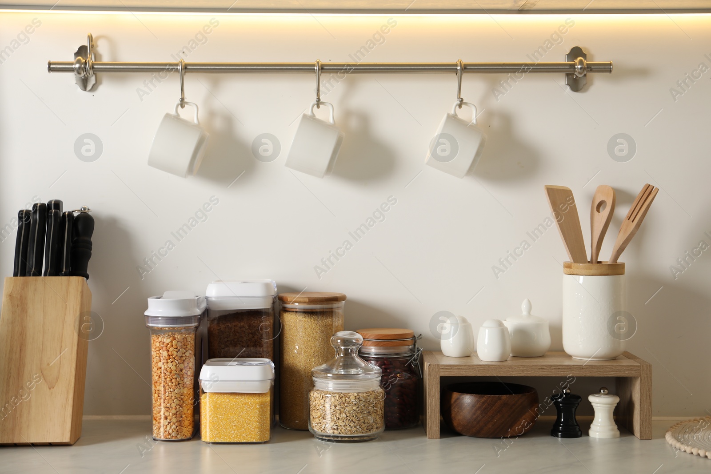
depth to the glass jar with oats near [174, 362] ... 1.42 m
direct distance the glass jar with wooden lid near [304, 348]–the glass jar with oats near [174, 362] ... 0.21 m
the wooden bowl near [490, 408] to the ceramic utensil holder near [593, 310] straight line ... 0.23 m
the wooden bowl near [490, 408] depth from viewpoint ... 1.42 m
